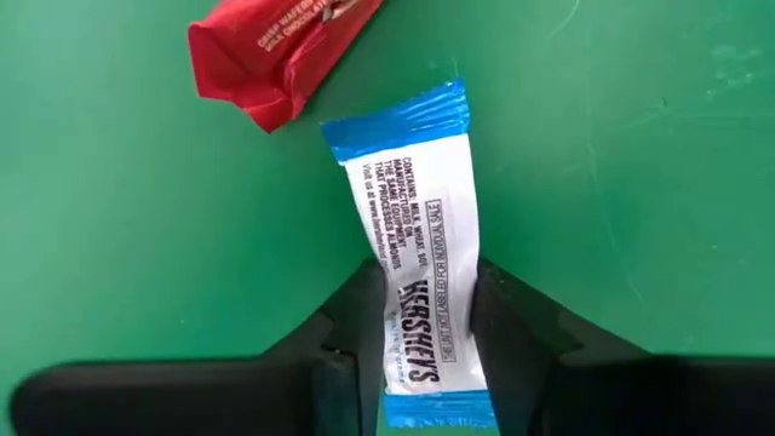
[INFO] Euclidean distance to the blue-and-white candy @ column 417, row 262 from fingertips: 1.9 cm
